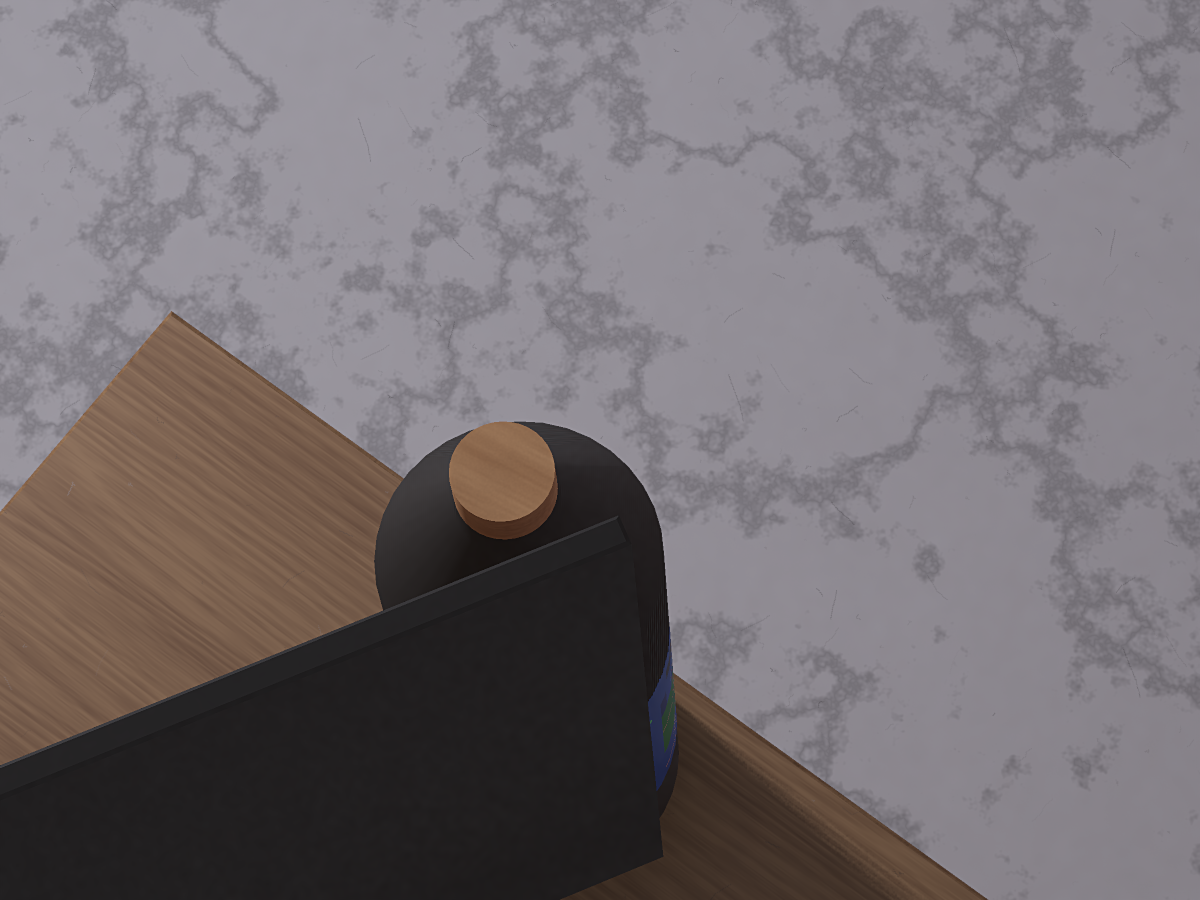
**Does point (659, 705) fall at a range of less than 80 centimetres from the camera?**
no

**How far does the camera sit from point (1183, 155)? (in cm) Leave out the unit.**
232.9

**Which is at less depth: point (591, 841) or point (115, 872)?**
point (115, 872)

